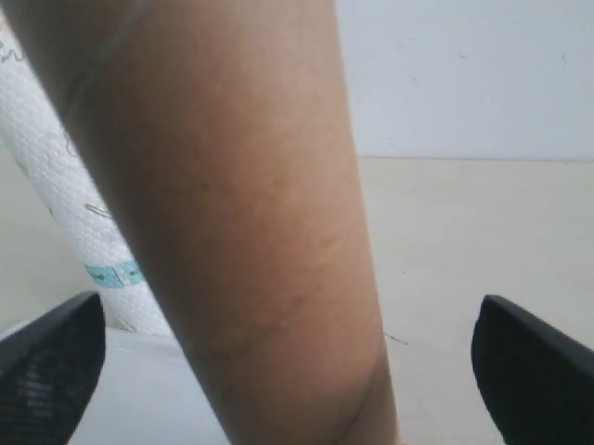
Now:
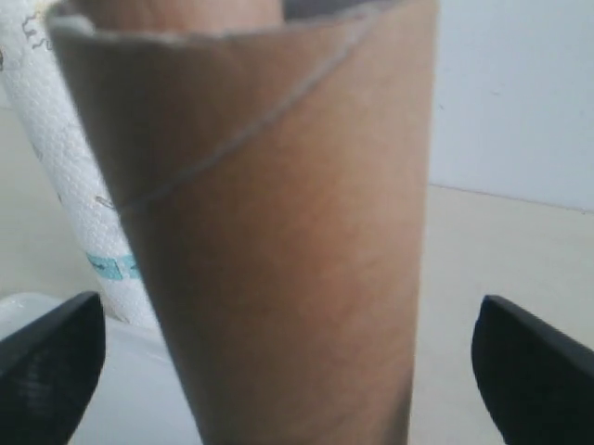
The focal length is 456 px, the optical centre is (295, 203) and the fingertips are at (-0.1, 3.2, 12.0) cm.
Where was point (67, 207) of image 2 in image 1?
[58, 219]
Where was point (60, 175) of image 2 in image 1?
[48, 188]
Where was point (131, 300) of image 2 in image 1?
[135, 307]
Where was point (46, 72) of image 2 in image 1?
[19, 84]
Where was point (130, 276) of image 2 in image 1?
[131, 282]
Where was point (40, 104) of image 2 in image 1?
[17, 117]
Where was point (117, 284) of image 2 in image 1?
[119, 292]
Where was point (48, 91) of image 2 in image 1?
[24, 103]
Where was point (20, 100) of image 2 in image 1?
out of view
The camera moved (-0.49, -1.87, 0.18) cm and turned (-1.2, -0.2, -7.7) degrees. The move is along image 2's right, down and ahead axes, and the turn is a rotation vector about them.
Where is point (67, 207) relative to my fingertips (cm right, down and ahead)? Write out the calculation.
Match in image 1: (58, 219)
Lens distortion: small
Corrected for the turn = (58, 219) rotated by (1.2, 0.2, 7.7) degrees = (61, 178)
Parallax in y = 178 - 207 = -29 px
Pixels from centre = 178 - 203 = -25 px
Depth = (focal length * move down - pixels from centre * move ahead) / parallax = (456 * (-1.87) - (-25) * 0.18) / (-29) = (-852.72 - (-4.5)) / (-29) = -848.22 / (-29) = 29.2 cm
Right of the camera = (x - centre x) * depth / focal length = (67 - 295) * 29.2 / 456 = -14.6 cm
Down from the camera = (y - centre y) * depth / focal length = (207 - 203) * 29.2 / 456 = 0.3 cm
Offset = (right, down, depth) - fingertips = (-14.6, 0.3, 29.2) - (-0.1, 3.2, 12.0) = (-14.5, -2.9, 17.2) cm
Would the fingertips close on that exact spot? no
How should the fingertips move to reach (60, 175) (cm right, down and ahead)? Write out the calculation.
Match in image 1: (48, 188)
Lens distortion: small
Corrected for the turn = (48, 188) rotated by (1.2, 0.2, 7.7) degrees = (55, 146)
Parallax in y = 146 - 175 = -29 px
Pixels from centre = 146 - 203 = -57 px
Depth = (focal length * move down - pixels from centre * move ahead) / parallax = (456 * (-1.87) - (-57) * 0.18) / (-29) = (-852.72 - (-10.26)) / (-29) = -842.46 / (-29) = 29.1 cm
Right of the camera ≈ -14.8 cm
Down from the camera ≈ -1.8 cm
Offset = (right, down, depth) - fingertips = (-14.8, -1.8, 29.1) - (-0.1, 3.2, 12.0) = (-14.7, -5.0, 17.1) cm
Would the fingertips close on that exact spot? no
